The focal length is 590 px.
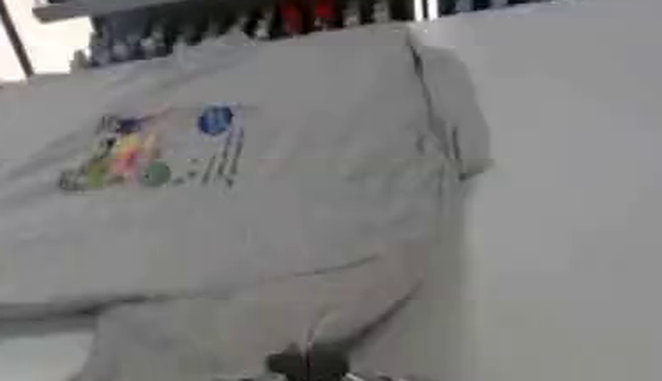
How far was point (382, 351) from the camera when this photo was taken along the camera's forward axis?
0.899 feet

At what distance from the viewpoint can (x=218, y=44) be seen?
70.3 centimetres

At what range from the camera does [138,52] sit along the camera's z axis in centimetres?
149.0

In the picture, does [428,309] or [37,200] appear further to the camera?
[37,200]

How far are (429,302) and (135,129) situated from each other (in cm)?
34.5

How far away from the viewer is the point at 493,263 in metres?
0.316

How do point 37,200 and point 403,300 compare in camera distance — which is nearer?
point 403,300

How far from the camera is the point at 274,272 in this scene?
0.331m

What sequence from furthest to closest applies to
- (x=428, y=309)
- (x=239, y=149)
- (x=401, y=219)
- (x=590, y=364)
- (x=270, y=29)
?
(x=270, y=29) > (x=239, y=149) > (x=401, y=219) > (x=428, y=309) > (x=590, y=364)

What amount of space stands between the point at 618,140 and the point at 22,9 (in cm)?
223.1

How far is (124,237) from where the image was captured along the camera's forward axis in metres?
0.383

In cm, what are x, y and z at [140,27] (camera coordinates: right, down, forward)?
(-52.7, -44.6, 161.4)

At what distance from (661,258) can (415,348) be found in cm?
13.6

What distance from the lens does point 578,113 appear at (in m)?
0.438

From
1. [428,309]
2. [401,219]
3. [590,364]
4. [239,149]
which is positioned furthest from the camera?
[239,149]

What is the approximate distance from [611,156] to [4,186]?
463 millimetres

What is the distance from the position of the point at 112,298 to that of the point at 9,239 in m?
0.129

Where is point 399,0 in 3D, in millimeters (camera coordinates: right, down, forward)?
(162, -453, 1464)

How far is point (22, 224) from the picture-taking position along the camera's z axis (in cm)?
41.5

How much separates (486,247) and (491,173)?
0.077 m

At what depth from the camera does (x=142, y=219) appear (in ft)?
1.313

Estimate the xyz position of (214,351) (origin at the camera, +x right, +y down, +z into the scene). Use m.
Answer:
(-0.058, 0.080, 0.280)
